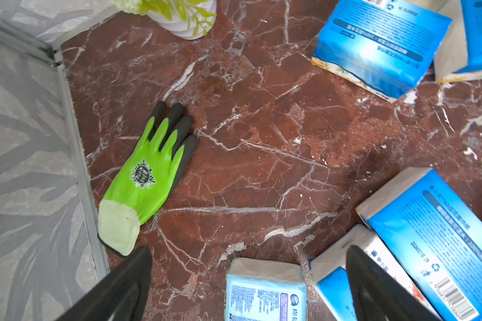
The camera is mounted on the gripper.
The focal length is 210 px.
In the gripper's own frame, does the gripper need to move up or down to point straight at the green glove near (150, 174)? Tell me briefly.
The gripper should go down.
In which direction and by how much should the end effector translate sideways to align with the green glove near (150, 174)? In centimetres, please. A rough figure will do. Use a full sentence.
With respect to the gripper tips, the lateral displacement of the green glove near (150, 174) is 16 centimetres to the left.
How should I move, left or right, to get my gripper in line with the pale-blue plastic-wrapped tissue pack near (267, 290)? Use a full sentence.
For alignment with the pale-blue plastic-wrapped tissue pack near (267, 290), the direction of travel is right.
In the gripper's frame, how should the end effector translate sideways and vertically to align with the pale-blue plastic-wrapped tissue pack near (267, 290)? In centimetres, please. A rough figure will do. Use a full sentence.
Move the gripper 2 centimetres to the right and 18 centimetres down.
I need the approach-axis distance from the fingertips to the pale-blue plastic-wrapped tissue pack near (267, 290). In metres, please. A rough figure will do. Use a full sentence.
The along-axis distance from the fingertips to the pale-blue plastic-wrapped tissue pack near (267, 290) works out to 0.08 metres.
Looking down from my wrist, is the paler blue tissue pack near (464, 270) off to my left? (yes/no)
No.
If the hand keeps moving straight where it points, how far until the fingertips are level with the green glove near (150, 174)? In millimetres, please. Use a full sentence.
Ignoring sideways offset, the green glove near (150, 174) is ahead of the fingertips along the tool axis by 217 millimetres.
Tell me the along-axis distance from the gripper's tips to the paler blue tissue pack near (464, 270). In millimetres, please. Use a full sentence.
Ignoring sideways offset, the paler blue tissue pack near (464, 270) is ahead of the fingertips along the tool axis by 69 millimetres.
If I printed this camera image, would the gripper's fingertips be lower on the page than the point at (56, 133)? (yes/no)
Yes.
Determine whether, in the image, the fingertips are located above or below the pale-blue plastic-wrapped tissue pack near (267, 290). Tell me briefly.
The fingertips appear above the pale-blue plastic-wrapped tissue pack near (267, 290) in the image.
